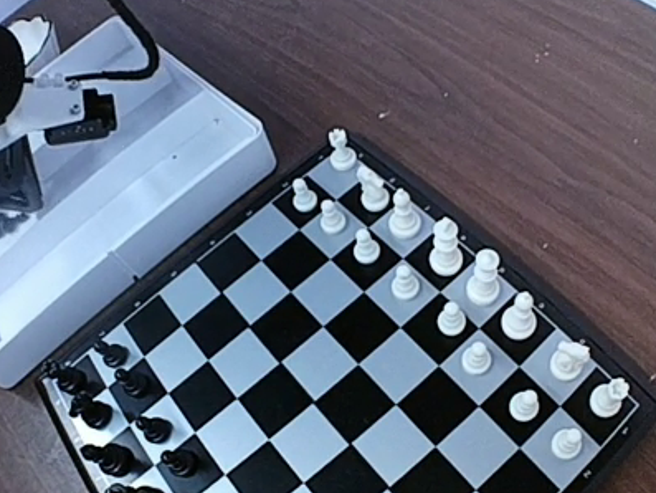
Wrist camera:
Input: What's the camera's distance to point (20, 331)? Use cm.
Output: 33.3
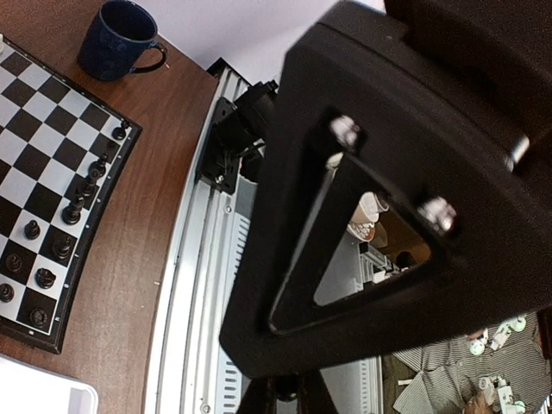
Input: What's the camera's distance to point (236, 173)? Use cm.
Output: 46.2
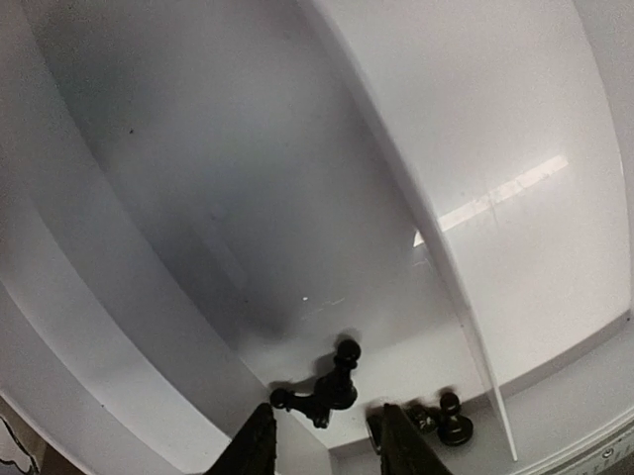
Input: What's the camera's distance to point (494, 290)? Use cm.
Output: 10.3
